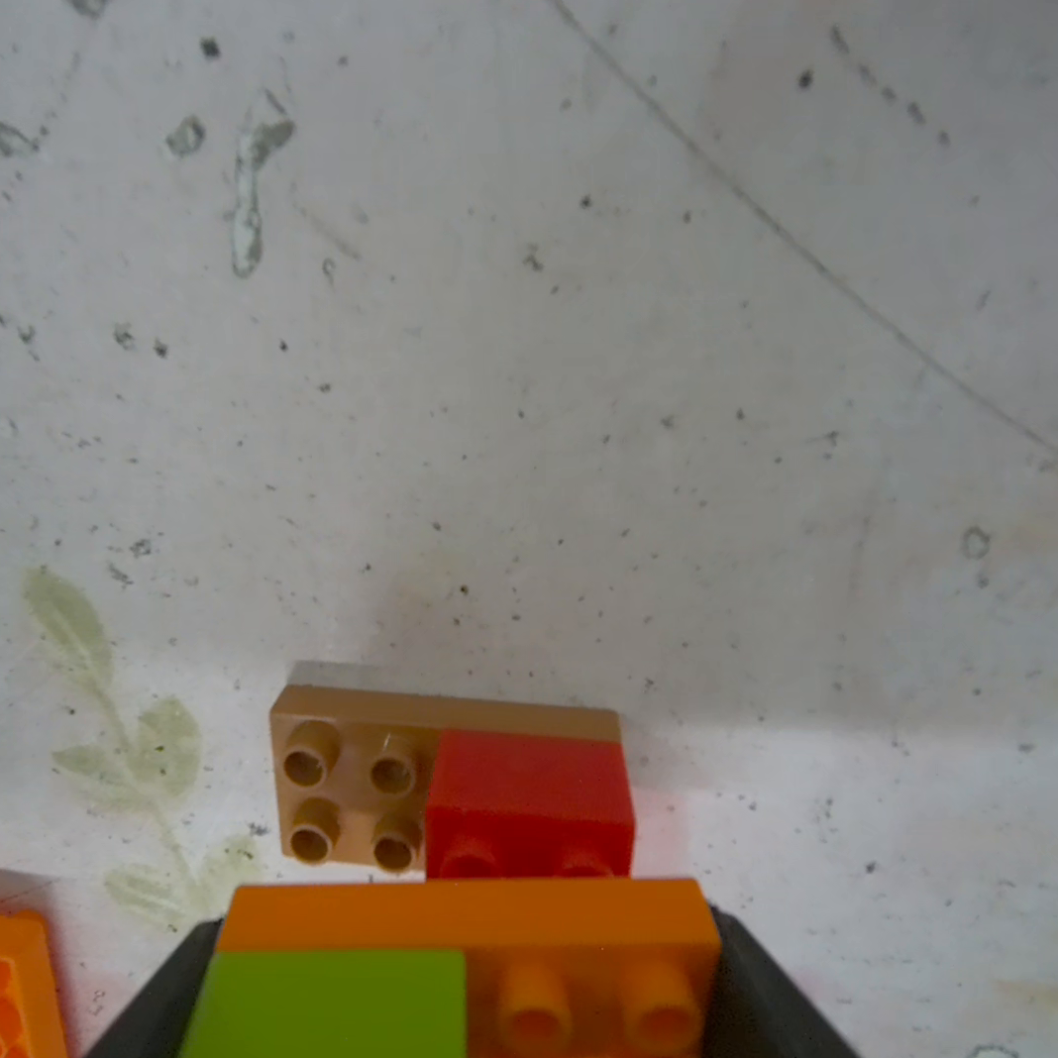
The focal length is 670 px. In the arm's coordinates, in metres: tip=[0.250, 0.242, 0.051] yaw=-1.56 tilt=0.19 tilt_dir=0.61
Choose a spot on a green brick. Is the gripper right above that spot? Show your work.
Green brick: pixel (324, 1045)
Going straight down, the gripper lands at: (461, 956)
Offset right in the picture: about -0.013 m
Offset up in the picture: about 0.010 m (measured parallel to the ground, though from here the point appears below the landing spot)
Picture right, in the arm's axes = (cos(yaw), sin(yaw)) = (cos(-1.56), sin(-1.56)) = (0.011, -1.000)
Picture up, in the arm's axes = (-sin(yaw), cos(yaw)) = (1.000, 0.011)
Move = offset right * picture right + offset up * picture up = -0.013 * (0.011, -1.000) + 0.010 * (1.000, 0.011) = (0.010, 0.013) m
Goal = tip + move = (0.250, 0.242) + (0.010, 0.013) = (0.260, 0.255) m
Length of the move = sqrt(0.010^2 + 0.013^2) = 0.016 m
Lined up (within 0.02 m)? 0.016 < 0.02, so yes
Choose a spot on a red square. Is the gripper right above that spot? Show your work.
Red square: pixel (529, 801)
Going straight down, the gripper lands at: (461, 956)
Offset right in the picture: about 0.009 m
Offset up in the picture: about 0.017 m
Picture right, in the arm's axes = (cos(yaw), sin(yaw)) = (cos(-1.56), sin(-1.56)) = (0.011, -1.000)
Picture up, in the arm's axes = (-sin(yaw), cos(yaw)) = (1.000, 0.011)
Move = offset right * picture right + offset up * picture up = 0.009 * (0.011, -1.000) + 0.017 * (1.000, 0.011) = (0.017, -0.009) m
Goal = tip + move = (0.250, 0.242) + (0.017, -0.009) = (0.267, 0.233) m
Length of the move = sqrt(0.017^2 + (-0.009)^2) = 0.019 m
Lined up (within 0.02 m)? 0.019 < 0.02, so yes
